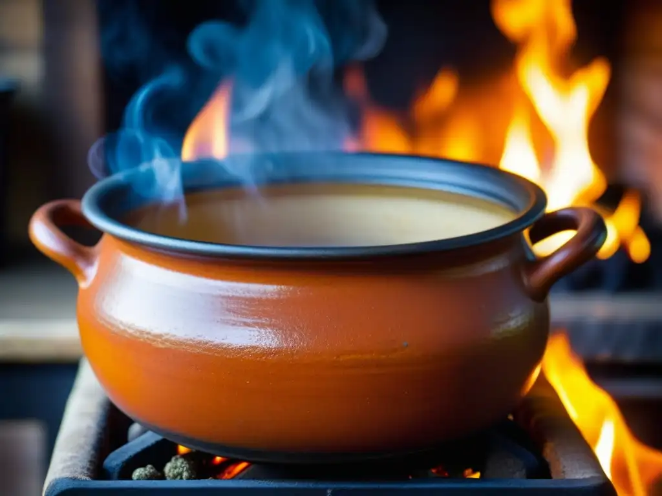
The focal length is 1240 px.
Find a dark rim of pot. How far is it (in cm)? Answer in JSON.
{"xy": [320, 171], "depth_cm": 78.8}
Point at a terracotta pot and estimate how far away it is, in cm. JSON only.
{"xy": [315, 316], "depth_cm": 59.7}
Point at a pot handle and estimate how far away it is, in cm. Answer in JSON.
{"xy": [567, 252], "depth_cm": 64.5}
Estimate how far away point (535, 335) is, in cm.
65.1
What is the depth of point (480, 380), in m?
0.618
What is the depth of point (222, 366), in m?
0.600
